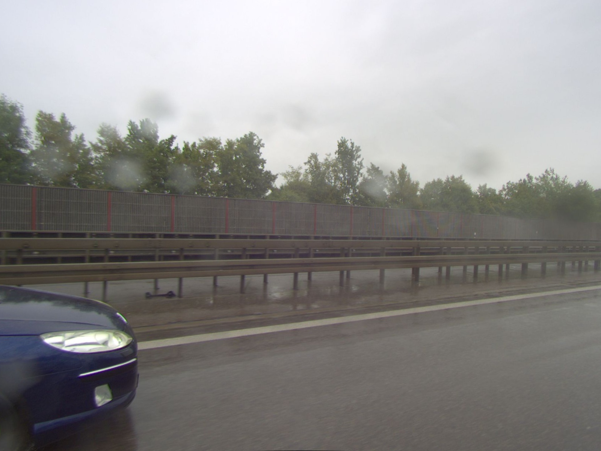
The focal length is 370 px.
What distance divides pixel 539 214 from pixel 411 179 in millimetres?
26486

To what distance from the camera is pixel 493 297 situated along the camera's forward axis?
820 cm

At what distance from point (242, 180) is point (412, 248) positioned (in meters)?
21.1

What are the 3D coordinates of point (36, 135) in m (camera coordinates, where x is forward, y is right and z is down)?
(23.75, -16.81, -5.51)

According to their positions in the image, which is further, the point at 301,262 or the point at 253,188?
the point at 253,188

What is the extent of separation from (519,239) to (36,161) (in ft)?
91.8

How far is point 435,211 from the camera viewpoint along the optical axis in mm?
40431

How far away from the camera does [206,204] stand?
2758 centimetres

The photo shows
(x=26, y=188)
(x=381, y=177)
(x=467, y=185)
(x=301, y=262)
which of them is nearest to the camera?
(x=301, y=262)

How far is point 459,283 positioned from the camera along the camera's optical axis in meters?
9.83

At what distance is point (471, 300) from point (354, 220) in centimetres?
2720

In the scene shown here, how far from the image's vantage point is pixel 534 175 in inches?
2574

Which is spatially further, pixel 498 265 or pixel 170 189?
pixel 170 189

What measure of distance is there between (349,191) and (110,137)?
22.5 meters

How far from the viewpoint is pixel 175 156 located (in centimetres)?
2853

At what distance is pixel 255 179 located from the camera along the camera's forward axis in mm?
30865

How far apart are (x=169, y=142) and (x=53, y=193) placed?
423 inches

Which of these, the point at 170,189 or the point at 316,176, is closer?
the point at 170,189

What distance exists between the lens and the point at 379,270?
33.1ft

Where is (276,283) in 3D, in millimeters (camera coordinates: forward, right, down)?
(8592, -555, 1297)

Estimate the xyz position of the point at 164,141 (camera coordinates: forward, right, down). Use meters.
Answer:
(31.56, -11.55, -6.81)

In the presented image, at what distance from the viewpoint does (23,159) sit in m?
24.6

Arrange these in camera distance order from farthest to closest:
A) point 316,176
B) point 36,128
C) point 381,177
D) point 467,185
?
point 467,185 → point 381,177 → point 316,176 → point 36,128
